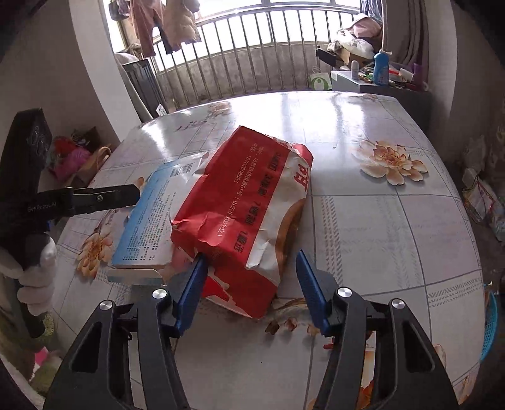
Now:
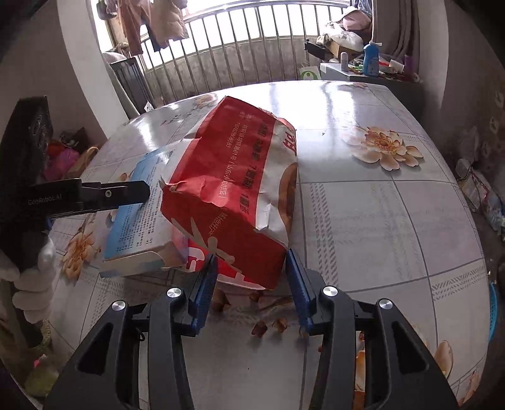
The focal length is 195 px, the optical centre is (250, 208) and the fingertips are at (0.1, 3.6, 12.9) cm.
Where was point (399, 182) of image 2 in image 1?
[403, 197]
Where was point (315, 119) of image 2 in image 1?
[326, 133]
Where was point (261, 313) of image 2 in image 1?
[275, 313]
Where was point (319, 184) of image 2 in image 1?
[329, 197]
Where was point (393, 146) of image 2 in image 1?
[400, 161]
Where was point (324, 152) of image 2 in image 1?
[335, 166]
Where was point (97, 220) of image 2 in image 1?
[114, 222]
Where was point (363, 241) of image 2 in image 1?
[367, 251]
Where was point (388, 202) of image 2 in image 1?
[391, 215]
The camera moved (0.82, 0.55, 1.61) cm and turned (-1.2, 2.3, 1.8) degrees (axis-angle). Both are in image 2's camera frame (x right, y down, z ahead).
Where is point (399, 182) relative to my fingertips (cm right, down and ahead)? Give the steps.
In image 1: (403, 197)
Lens distortion: too large to triangulate
Depth ≈ 16.5 cm
Right of the camera ≈ 16.2 cm
Down from the camera ≈ -2.8 cm
Offset = (right, down, depth) − fingertips = (16.2, -2.8, 16.5) − (0.1, 3.6, 12.9) = (16.1, -6.4, 3.6) cm
Is that point where the fingertips would close? no
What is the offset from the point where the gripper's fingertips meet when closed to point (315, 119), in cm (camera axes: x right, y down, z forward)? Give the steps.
In image 1: (326, 133)
Lens distortion: too large to triangulate
Depth ≈ 26.7 cm
Right of the camera ≈ 10.0 cm
Down from the camera ≈ -13.7 cm
Offset = (right, down, depth) − fingertips = (10.0, -13.7, 26.7) − (0.1, 3.6, 12.9) = (9.9, -17.3, 13.8) cm
Is that point where the fingertips would close? no
